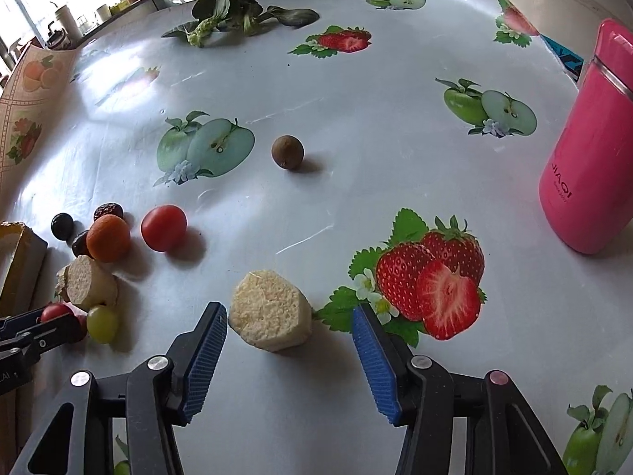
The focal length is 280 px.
What is wider in real life, the small round brown fruit at x=286, y=151 or the small orange at x=109, y=237? small orange
Against the small round brown fruit at x=286, y=151, is the green grape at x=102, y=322 positioned right or left in this shot? left
With the small orange at x=109, y=237 as the goal, is the required motion of the small round brown fruit at x=286, y=151 to the left or to the right in the image? left
Relative to the small orange at x=109, y=237, is the small round brown fruit at x=286, y=151 up or down in the image? up
I need the image direction: is the green grape up or down from the red tomato at x=165, y=223 in this shot? down
To sit in the horizontal centre of the image, should the red tomato at x=165, y=223 move right or left? right
